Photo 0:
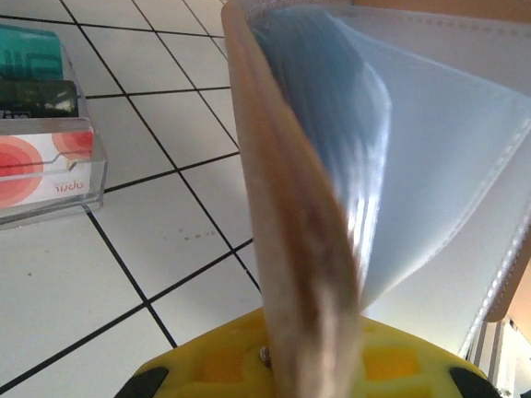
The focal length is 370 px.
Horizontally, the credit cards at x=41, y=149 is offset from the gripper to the left.
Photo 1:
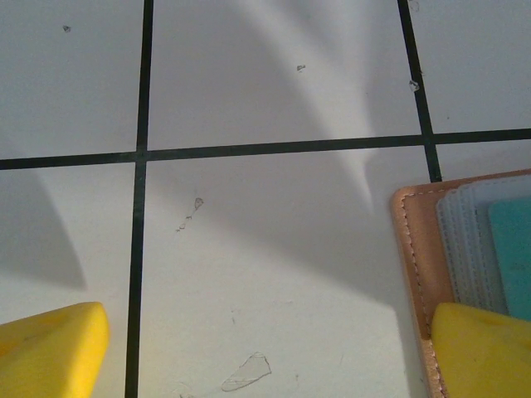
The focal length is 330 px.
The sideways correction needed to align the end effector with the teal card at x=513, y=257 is 6.8 centimetres right.
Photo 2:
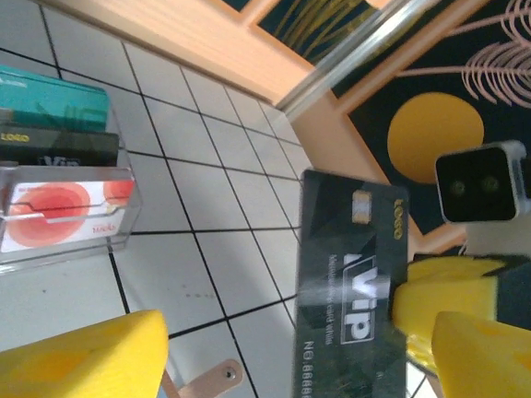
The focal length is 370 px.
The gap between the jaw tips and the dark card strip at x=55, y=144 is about 25.7 centimetres.
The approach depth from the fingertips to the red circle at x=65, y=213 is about 16.2 centimetres.
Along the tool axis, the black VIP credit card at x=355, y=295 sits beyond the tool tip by 3.1 centimetres.
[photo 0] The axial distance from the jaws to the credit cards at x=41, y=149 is 16.1 centimetres.
